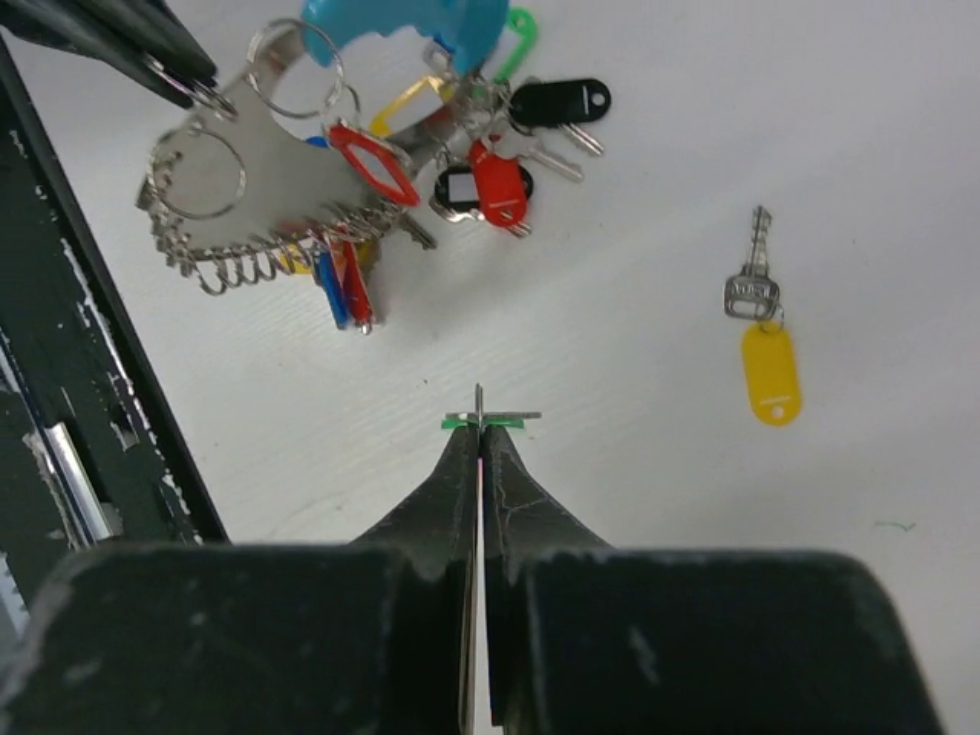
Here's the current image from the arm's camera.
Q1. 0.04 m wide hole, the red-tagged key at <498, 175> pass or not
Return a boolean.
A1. True

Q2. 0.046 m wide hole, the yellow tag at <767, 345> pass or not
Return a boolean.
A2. True

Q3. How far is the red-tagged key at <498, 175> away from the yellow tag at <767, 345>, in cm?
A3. 14.8 cm.

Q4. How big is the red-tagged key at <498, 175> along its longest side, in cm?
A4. 3.4 cm.

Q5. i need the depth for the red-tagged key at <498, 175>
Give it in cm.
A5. 28.3 cm.

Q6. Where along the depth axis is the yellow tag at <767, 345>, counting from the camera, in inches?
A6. 10.8 in.

